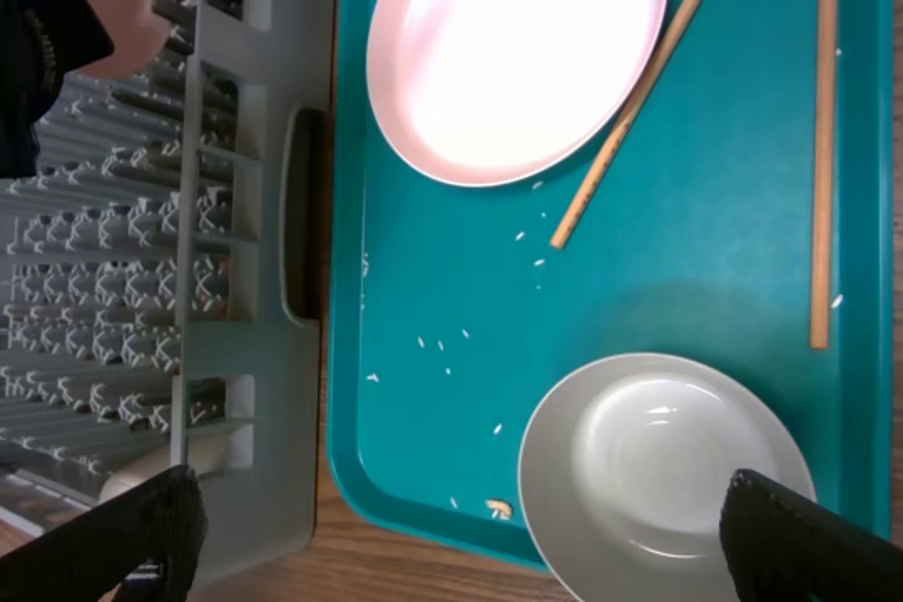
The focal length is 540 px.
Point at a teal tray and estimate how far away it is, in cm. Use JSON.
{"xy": [678, 275], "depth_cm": 26.7}
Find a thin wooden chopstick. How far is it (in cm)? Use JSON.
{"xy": [626, 117], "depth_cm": 27.9}
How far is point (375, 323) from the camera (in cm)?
36.5
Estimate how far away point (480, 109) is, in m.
0.326
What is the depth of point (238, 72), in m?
0.337
